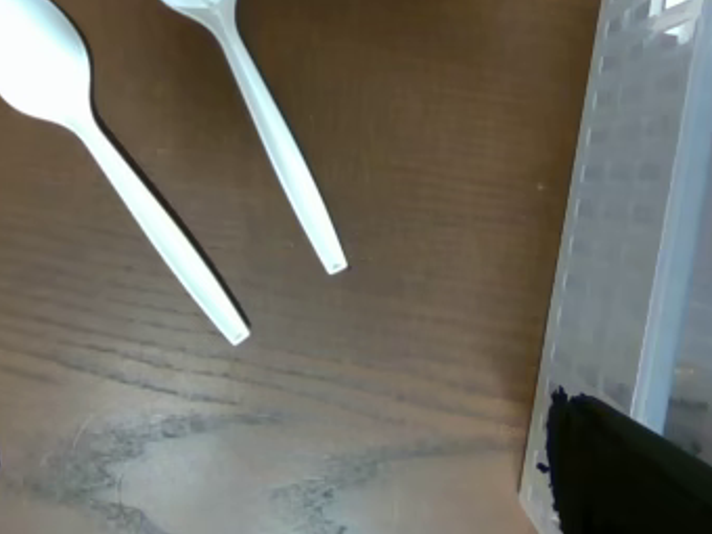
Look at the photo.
- How far do the arm's fingertips sit from the white spoon at column 28, row 42 (centimetres)? Answer in JSON.
- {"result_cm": 20.4}
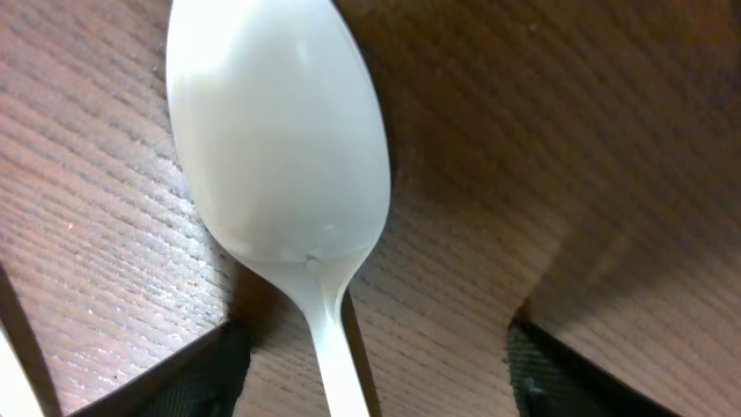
- How far do the arm's fingertips sit from the white spoon at column 276, row 114 (centimetres)? Answer in JSON.
- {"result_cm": 6.1}
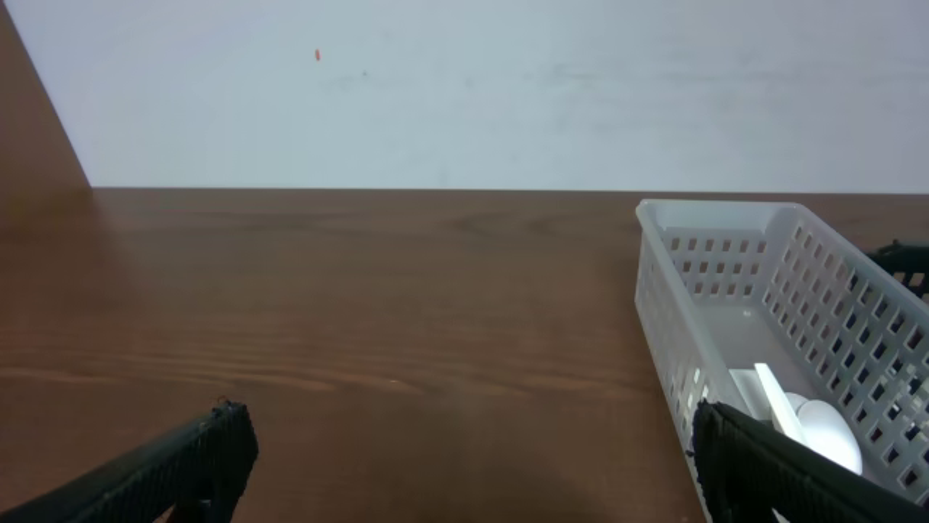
- How far do the arm's fingertips sit from the basket at column 762, row 292 (centimetres)? Answer in JSON.
- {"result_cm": 37.9}
